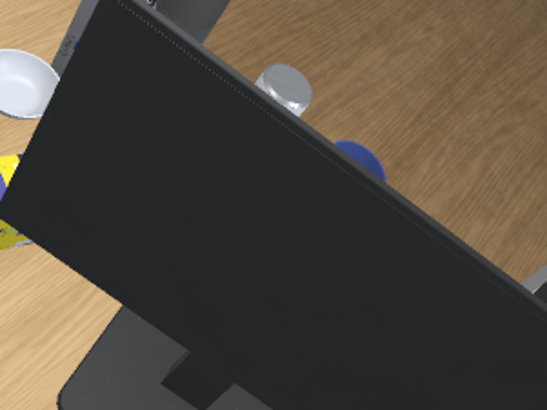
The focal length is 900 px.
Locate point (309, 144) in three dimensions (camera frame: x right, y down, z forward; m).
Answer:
(0.028, -0.046, 0.681)

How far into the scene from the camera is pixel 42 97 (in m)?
1.123

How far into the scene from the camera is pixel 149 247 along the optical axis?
32.74 inches

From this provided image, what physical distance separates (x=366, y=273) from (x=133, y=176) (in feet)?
0.703

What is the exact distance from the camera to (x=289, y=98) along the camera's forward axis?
118.0 cm

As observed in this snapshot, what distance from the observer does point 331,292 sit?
2.543 ft

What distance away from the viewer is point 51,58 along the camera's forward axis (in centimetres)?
117.4

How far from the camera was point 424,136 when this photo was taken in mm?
2516

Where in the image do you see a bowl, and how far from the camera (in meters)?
(15, 82), 1.121 meters

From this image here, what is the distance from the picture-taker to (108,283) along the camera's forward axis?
2.924 feet

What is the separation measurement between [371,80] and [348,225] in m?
1.872

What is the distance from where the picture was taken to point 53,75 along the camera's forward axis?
1.123m

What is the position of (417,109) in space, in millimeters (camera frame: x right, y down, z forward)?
(413, -275, 2568)
